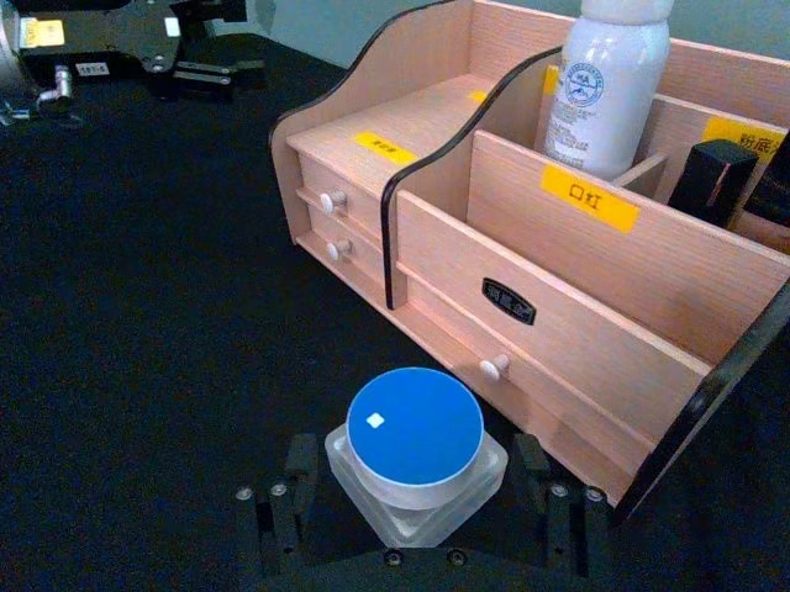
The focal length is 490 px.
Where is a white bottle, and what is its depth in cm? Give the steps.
Location: (615, 49)
Edges: (562, 64), (653, 94)
Size in pixels = sqrt((653 - 562)^2 + (94 - 64)^2) = 96 px
Actual size ≈ 4.2 cm
Distance from the camera = focal length * actual size / size in pixels = 490 * 4.2 / 96 = 21.4 cm
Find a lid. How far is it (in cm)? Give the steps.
Location: (415, 419)
Edges: (348, 426), (483, 426)
Size in pixels = 483 - 348 = 135 px
Actual size ≈ 5.2 cm
Distance from the camera = focal length * actual size / size in pixels = 490 * 5.2 / 135 = 18.9 cm
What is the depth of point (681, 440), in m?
0.161
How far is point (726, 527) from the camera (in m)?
0.209
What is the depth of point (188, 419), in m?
0.260
